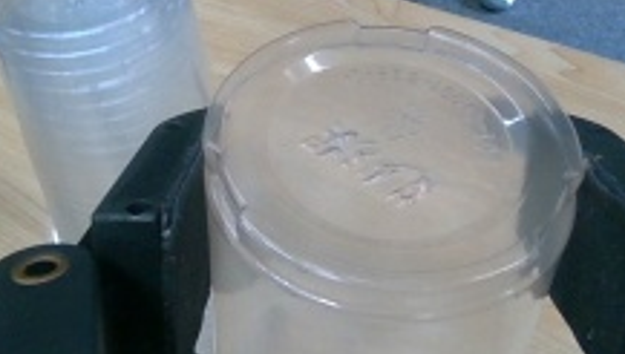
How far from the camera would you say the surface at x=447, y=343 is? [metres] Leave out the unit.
0.080

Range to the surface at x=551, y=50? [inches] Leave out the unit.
15.9

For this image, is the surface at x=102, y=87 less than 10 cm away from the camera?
No

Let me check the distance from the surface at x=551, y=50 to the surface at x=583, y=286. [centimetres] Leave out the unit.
35.4

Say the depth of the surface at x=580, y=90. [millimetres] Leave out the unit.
381

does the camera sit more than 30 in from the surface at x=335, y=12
No

